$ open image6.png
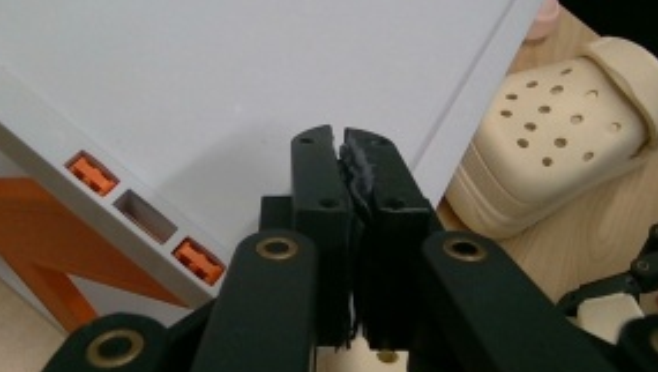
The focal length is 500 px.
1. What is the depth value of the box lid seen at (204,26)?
approximately 12.3 centimeters
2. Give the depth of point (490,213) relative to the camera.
approximately 32.6 centimeters
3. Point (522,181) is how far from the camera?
approximately 30.9 centimeters
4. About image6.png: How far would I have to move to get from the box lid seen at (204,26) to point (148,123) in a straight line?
approximately 3.3 centimeters
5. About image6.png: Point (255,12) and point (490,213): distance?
approximately 23.8 centimeters
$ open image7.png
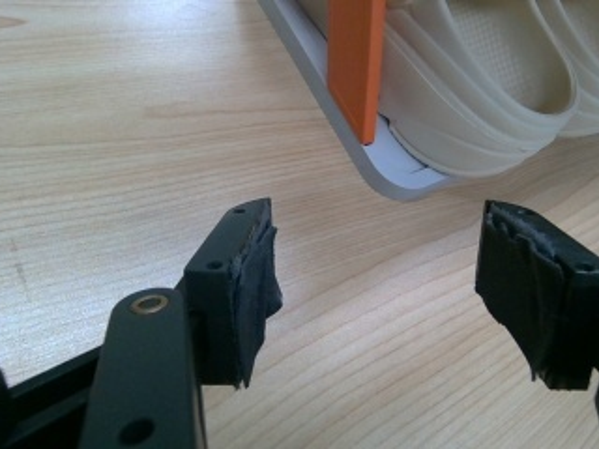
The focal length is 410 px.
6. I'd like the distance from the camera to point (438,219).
approximately 20.8 centimeters
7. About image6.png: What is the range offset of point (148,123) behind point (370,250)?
approximately 2.5 centimeters
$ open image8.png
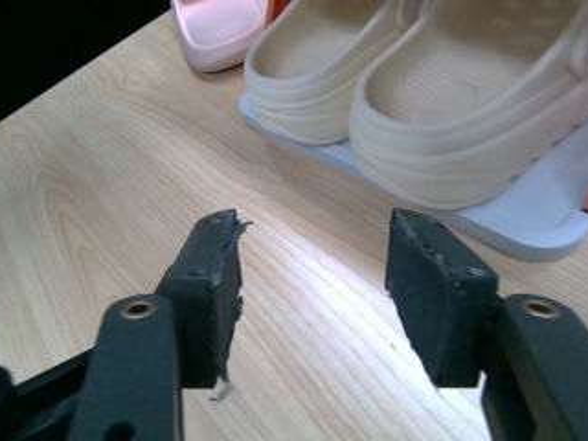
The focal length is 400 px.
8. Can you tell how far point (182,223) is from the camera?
approximately 26.6 centimeters
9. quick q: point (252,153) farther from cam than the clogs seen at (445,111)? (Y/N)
Y
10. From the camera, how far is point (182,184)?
approximately 28.9 centimeters
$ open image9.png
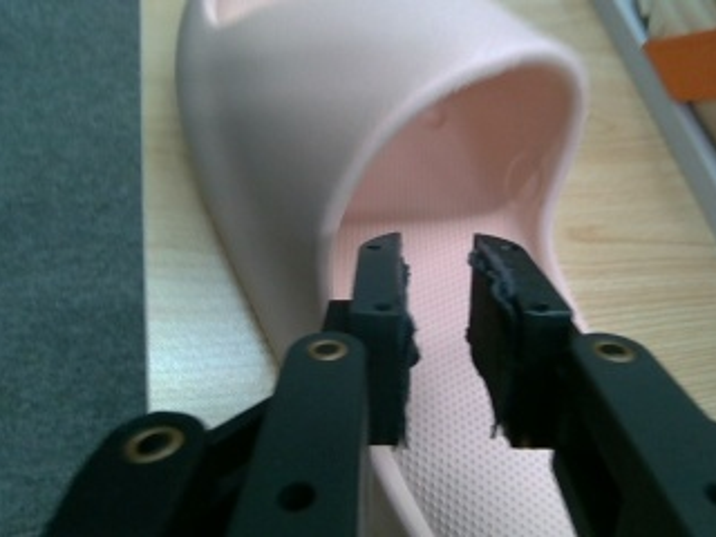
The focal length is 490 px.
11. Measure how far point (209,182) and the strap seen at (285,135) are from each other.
approximately 4.4 centimeters
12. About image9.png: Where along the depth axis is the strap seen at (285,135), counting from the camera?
approximately 12.4 centimeters
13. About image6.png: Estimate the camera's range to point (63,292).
approximately 17.4 centimeters
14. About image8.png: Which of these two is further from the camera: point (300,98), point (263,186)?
point (263,186)
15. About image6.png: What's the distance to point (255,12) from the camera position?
approximately 13.2 centimeters
